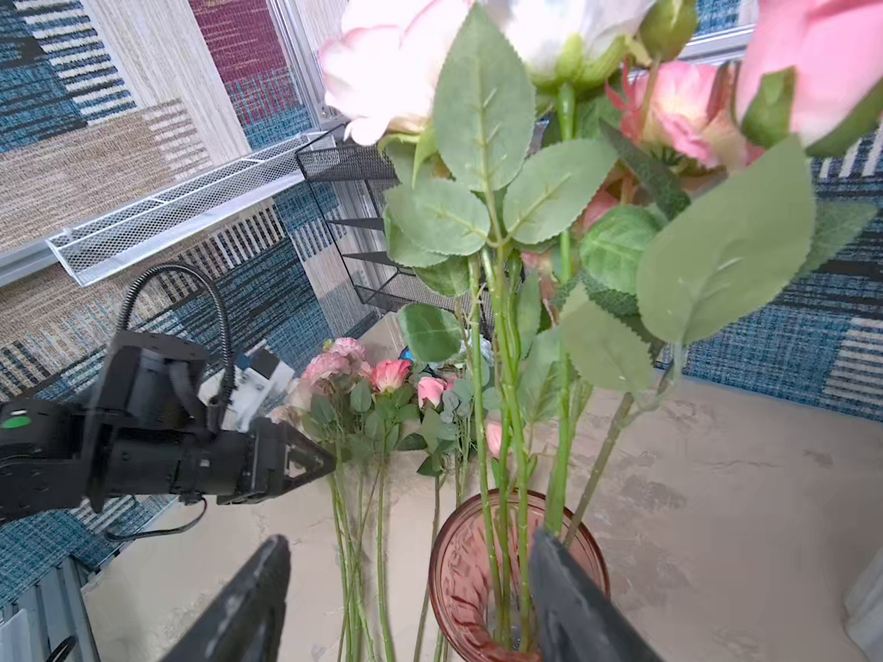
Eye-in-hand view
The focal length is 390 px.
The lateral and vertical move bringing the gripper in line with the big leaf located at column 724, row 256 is 10.7cm to the right and 5.3cm up.
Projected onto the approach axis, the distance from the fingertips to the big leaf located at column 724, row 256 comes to 6.9cm.
